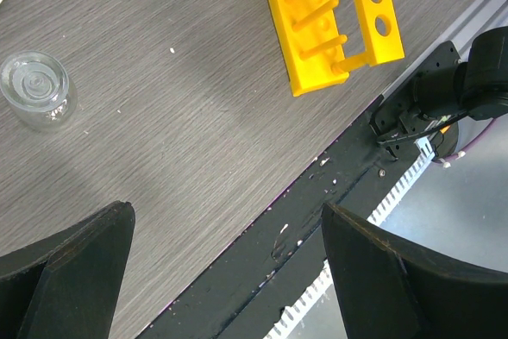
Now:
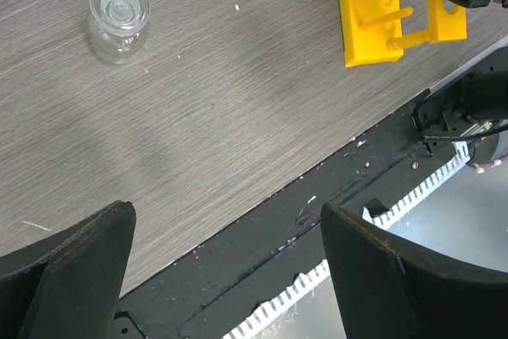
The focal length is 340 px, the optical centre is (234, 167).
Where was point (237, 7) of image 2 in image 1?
[172, 50]
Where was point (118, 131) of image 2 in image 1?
[66, 200]
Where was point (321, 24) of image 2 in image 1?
[262, 51]
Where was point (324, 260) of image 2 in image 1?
[309, 286]
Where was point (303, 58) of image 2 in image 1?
[249, 88]
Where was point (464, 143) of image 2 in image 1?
[426, 140]
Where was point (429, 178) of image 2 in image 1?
[399, 183]
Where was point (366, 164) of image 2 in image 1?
[334, 181]
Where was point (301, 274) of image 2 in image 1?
[287, 307]
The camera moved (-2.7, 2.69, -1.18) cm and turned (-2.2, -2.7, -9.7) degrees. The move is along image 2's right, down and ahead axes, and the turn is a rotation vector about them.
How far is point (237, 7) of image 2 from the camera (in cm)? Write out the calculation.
Same point in image 1: (172, 50)
Lens distortion: small
Corrected for the turn = (172, 50) rotated by (2.2, 2.7, 9.7) degrees = (209, 28)
Shift in x = 209 - 237 = -28 px
Pixels from centre = 209 - 234 = -25 px
Depth = (focal length * move right - pixels from centre * move ahead) / shift = (340 * (-2.7) - (-25) * (-1.18)) / (-28) = (-918 - 29.5) / (-28) = -947.5 / (-28) = 33.8 cm
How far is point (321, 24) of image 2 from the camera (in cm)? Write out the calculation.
Same point in image 1: (262, 51)
Lens distortion: small
Corrected for the turn = (262, 51) rotated by (2.2, 2.7, 9.7) degrees = (299, 43)
Shift in x = 299 - 321 = -22 px
Pixels from centre = 299 - 234 = 65 px
Depth = (focal length * move right - pixels from centre * move ahead) / shift = (340 * (-2.7) - 65 * (-1.18)) / (-22) = (-918 - (-76.7)) / (-22) = -841.3 / (-22) = 38.2 cm
